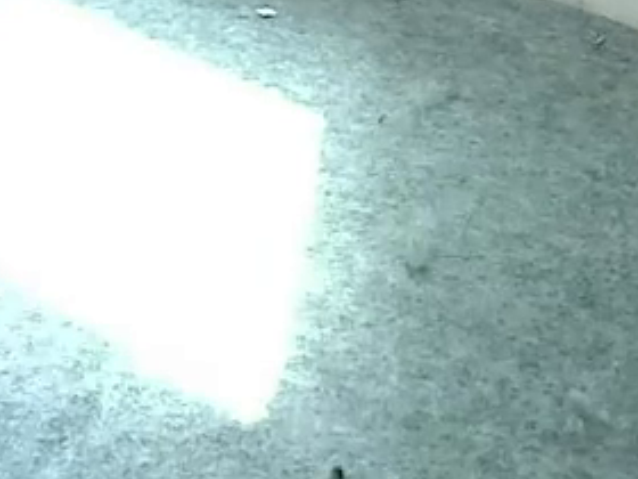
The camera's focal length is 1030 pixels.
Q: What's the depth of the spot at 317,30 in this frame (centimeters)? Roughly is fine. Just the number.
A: 40
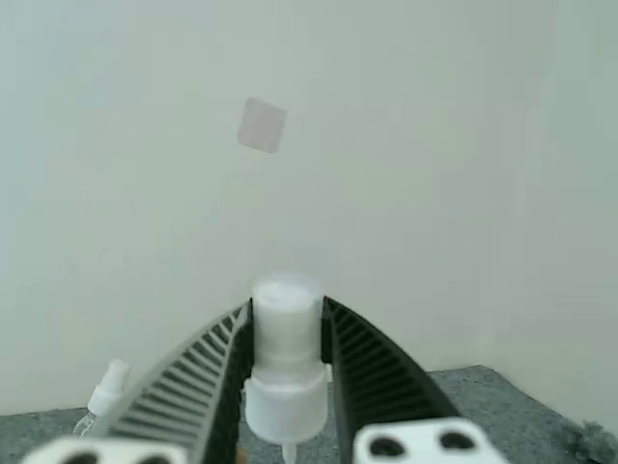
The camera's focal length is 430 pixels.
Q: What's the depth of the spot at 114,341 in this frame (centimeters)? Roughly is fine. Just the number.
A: 57
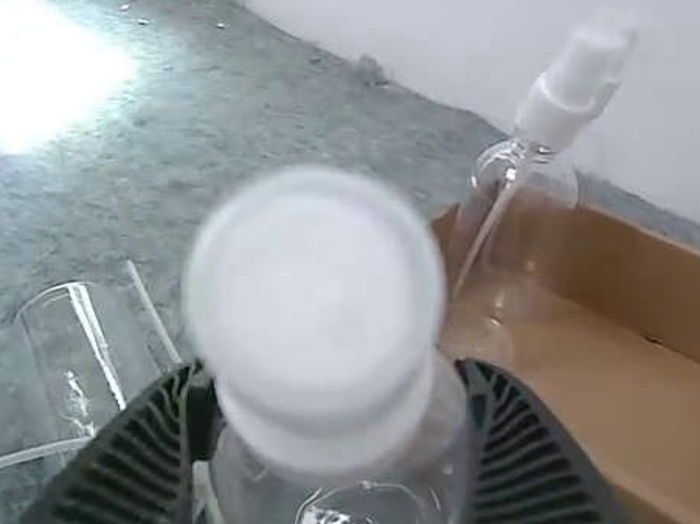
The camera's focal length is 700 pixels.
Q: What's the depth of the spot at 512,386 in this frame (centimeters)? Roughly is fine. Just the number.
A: 11
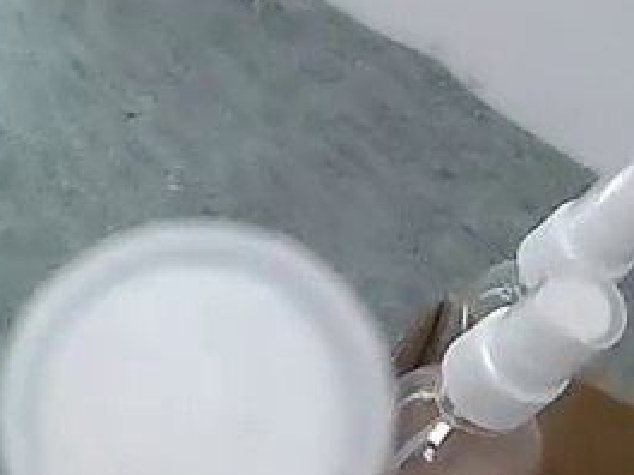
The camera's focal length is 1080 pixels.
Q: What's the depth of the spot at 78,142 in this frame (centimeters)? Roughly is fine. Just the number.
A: 45
